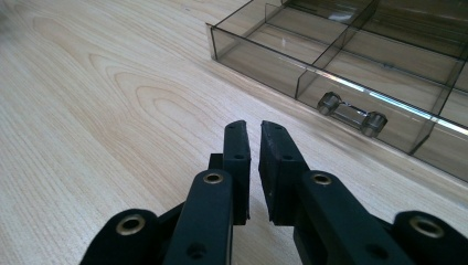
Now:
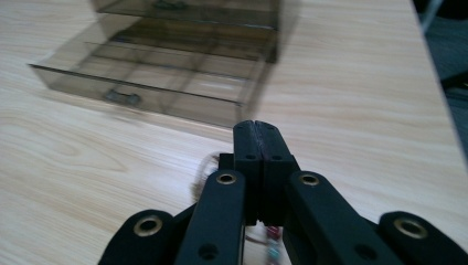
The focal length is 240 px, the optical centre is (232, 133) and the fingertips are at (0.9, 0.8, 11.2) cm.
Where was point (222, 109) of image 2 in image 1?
out of view
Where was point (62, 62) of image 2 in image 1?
[235, 28]
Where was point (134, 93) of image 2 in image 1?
[374, 110]
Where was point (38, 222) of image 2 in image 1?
out of view
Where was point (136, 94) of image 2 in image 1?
[382, 114]
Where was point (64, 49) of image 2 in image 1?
[241, 11]
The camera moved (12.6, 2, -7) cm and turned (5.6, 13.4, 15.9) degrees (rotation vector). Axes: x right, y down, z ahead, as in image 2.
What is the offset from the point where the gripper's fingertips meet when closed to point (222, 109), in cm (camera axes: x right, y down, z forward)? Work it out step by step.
In image 1: out of view, so can't triangulate
Estimated depth ≈ 18.5 cm
Right of the camera = (x - centre x) · depth / focal length = (222 - 232) · 18.5 / 240 = -0.8 cm
Down from the camera = (y - centre y) · depth / focal length = (109 - 133) · 18.5 / 240 = -1.9 cm
Offset = (right, down, depth) - fingertips = (-0.8, -1.9, 18.5) - (0.9, 0.8, 11.2) = (-1.7, -2.7, 7.3) cm
Between the fingers? no
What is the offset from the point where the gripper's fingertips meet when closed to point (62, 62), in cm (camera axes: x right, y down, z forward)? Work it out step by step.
In image 1: (235, 28)
Lens distortion: small
Without the rotation = (235, 28) rotated by (-5.6, -13.4, -15.9) degrees = (153, 62)
Parallax in x = 153 - 62 = 91 px
Pixels from centre = 153 - 232 = -79 px
Depth = (focal length · move right - pixels from centre · move ahead) / parallax = (240 · 12.6 - (-79) · (-7)) / 91 = (3024 - 553) / 91 = 2471 / 91 = 27.2 cm
Right of the camera ≈ -19.6 cm
Down from the camera ≈ -8.1 cm
Offset = (right, down, depth) - fingertips = (-19.6, -8.1, 27.2) - (0.9, 0.8, 11.2) = (-20.5, -8.9, 16.0) cm
Between the fingers? no
